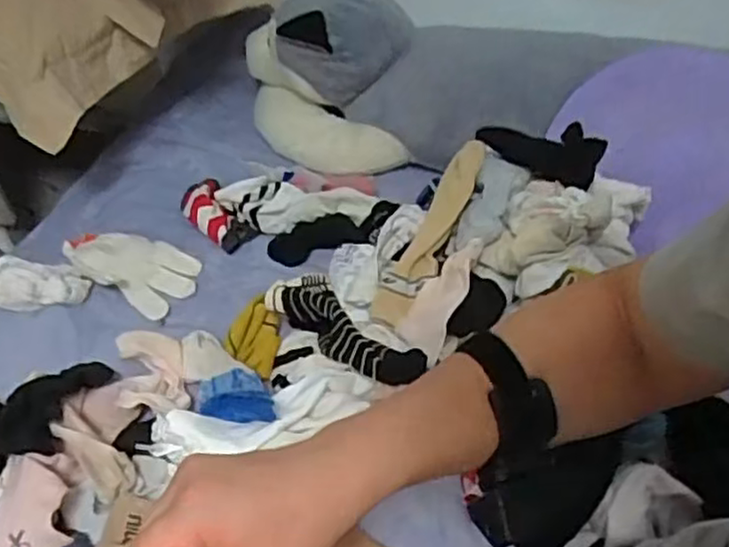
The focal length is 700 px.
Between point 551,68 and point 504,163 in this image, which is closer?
point 504,163

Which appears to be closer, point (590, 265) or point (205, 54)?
point (590, 265)

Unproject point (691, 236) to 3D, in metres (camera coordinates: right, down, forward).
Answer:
(0.169, -0.019, 0.377)

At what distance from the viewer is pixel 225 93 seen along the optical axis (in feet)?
3.449

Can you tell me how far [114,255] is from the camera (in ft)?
2.635

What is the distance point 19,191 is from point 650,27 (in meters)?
1.061

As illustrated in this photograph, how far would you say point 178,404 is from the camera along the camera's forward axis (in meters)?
0.662

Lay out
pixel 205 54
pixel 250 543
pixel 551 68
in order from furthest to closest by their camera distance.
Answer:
pixel 205 54 → pixel 551 68 → pixel 250 543

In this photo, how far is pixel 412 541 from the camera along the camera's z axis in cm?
57.2

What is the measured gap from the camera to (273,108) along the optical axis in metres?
0.950

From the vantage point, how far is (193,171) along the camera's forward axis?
945 mm

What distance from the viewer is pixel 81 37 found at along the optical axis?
2.535 ft

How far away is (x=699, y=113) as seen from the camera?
77.3cm

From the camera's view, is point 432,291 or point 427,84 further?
point 427,84

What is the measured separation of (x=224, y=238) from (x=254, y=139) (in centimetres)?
22.5

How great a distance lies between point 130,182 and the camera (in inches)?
35.86

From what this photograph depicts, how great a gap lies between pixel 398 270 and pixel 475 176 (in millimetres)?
129

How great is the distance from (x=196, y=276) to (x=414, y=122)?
0.335m

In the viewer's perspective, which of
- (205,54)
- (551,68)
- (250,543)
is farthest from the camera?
(205,54)

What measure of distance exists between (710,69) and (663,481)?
0.449 m

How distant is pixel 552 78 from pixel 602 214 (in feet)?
0.882

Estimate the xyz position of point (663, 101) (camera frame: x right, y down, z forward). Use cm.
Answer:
(31.6, -18.2, 77.1)

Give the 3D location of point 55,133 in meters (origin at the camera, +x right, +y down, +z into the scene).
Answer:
(-0.336, -0.152, 0.743)
